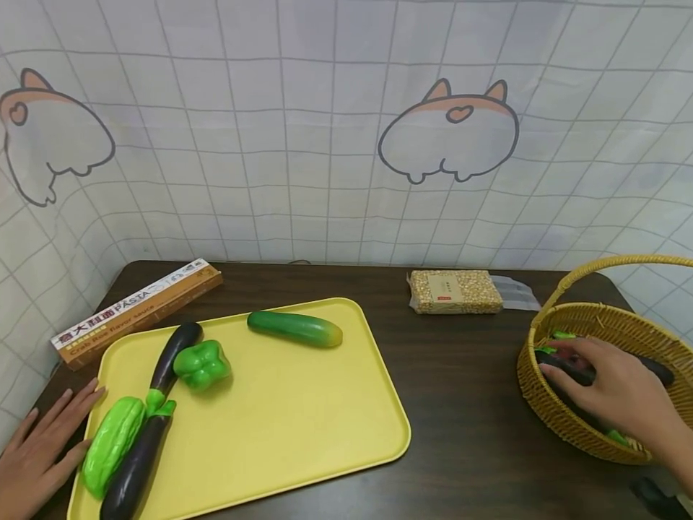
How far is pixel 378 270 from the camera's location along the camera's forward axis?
774 millimetres

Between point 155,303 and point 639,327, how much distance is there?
0.81 m

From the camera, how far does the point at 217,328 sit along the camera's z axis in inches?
24.48

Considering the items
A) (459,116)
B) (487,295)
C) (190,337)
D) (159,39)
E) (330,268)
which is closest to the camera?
(159,39)

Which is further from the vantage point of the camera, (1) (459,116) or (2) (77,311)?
(2) (77,311)

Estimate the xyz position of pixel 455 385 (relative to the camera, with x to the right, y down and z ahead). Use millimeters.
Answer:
(168, 216, 559)

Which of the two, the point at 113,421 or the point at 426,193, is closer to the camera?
the point at 113,421

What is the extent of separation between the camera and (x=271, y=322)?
615 millimetres

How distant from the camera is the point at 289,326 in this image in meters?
0.61

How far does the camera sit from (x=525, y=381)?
0.56 m

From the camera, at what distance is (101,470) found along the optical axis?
429 mm

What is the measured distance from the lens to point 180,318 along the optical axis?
0.64 metres

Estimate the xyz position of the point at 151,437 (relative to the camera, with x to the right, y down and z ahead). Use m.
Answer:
(-0.258, 0.261, 0.470)

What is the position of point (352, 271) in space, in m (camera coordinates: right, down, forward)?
(0.013, 0.028, 0.771)

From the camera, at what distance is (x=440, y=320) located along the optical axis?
0.68 meters

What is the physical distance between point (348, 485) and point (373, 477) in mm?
34

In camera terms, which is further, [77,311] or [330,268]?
[330,268]

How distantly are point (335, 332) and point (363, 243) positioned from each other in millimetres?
229

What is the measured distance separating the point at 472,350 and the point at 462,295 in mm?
106

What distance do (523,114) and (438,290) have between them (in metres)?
0.34

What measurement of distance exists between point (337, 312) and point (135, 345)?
0.33 metres

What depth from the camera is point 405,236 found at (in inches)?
28.14

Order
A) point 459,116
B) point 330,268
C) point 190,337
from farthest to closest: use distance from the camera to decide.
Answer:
point 330,268, point 190,337, point 459,116
